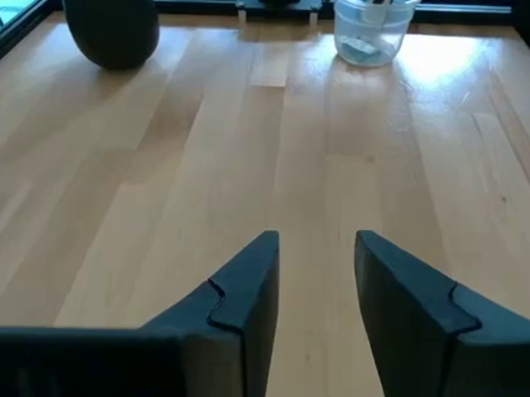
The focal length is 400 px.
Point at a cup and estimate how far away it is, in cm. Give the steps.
Position in the image: (108, 0)
Edge pixels: (68, 23), (154, 6)
Apparent span = sqrt((154 - 68)^2 + (23 - 6)^2) = 88 px
Physical span ≈ 9.9 cm
Distance from the camera = focal length * physical span / apparent span = 400 * 9.9 / 88 = 45.0 cm
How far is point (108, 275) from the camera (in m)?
0.302
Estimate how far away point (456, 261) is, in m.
0.310
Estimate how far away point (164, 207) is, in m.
0.349
